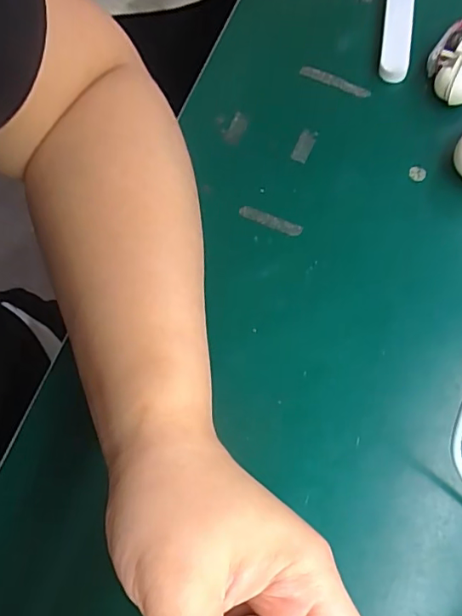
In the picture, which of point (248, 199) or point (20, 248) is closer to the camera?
point (248, 199)

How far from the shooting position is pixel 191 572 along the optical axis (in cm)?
14.3

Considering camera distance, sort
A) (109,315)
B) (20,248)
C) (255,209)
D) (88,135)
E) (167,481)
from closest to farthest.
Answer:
(167,481) < (109,315) < (88,135) < (255,209) < (20,248)

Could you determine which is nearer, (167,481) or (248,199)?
(167,481)

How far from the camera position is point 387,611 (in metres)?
0.229

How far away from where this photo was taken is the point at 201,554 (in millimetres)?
147

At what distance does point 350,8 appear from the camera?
1.261 feet

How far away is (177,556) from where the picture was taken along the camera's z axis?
14.6 centimetres

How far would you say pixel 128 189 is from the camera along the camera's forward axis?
0.253 m

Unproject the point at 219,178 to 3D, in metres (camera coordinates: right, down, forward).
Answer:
(-0.005, -0.076, 0.334)

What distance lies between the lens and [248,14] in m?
0.389

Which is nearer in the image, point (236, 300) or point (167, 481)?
point (167, 481)

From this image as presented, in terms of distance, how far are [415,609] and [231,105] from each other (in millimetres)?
319

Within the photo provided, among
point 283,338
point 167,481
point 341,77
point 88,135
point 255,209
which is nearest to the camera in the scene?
point 167,481

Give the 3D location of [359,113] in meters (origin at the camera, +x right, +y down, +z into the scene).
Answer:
(0.085, -0.122, 0.349)

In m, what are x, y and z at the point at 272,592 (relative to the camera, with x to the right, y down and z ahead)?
(0.013, 0.093, 0.153)

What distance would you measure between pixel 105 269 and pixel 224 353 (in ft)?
0.293

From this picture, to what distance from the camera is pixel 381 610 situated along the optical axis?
0.230 metres

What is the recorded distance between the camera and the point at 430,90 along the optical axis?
354 millimetres

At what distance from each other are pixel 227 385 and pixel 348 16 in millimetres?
270

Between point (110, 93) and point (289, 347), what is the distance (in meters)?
0.152

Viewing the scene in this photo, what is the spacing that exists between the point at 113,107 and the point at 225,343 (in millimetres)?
125

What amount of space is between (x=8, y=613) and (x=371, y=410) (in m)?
0.215
